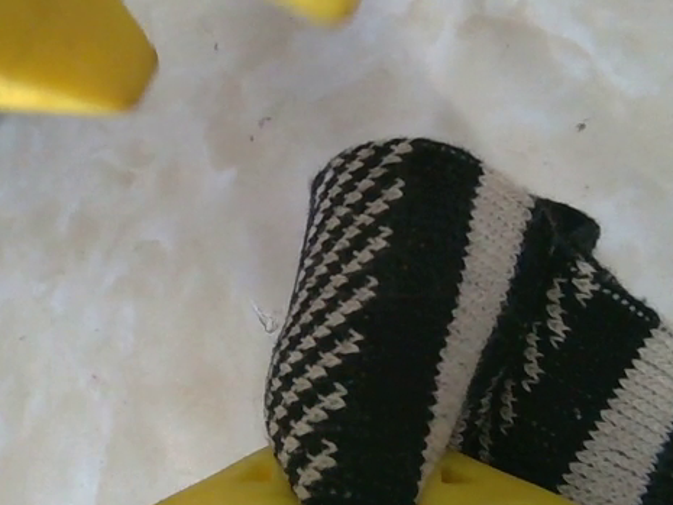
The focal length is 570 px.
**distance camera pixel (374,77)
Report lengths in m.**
About 0.152 m.

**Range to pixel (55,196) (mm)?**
I'd say 166 mm.

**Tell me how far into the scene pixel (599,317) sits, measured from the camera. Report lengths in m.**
I'd say 0.092 m.

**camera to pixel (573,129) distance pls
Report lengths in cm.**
It's 13.1 cm away.

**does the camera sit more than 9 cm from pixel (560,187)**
yes

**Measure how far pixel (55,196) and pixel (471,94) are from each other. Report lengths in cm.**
Best guess: 12.0 cm.

